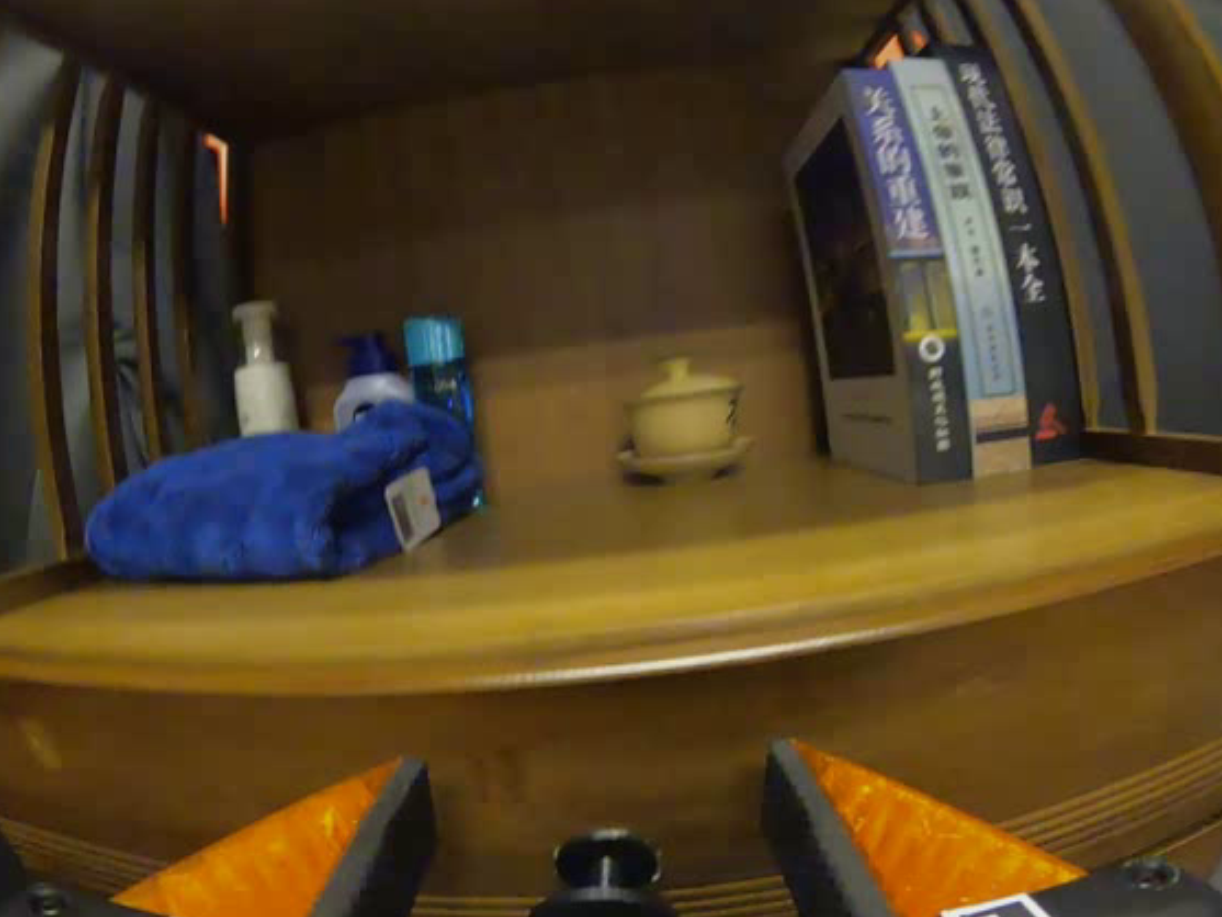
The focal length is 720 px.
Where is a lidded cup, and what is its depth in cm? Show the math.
Pixel: (681, 420)
Edges: (628, 420), (738, 420)
Apparent size = 738 - 628 = 110 px
Physical size ≈ 7.3 cm
Depth = focal length × physical size / apparent size = 720 × 7.3 / 110 = 47.8 cm
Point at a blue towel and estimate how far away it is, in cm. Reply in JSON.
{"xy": [284, 494], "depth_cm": 29.8}
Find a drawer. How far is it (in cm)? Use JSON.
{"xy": [571, 762], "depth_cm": 17.7}
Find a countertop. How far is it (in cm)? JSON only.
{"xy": [700, 573], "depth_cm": 23.8}
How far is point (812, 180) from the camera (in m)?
0.414
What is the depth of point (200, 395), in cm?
49.4
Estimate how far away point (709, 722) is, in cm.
17.5
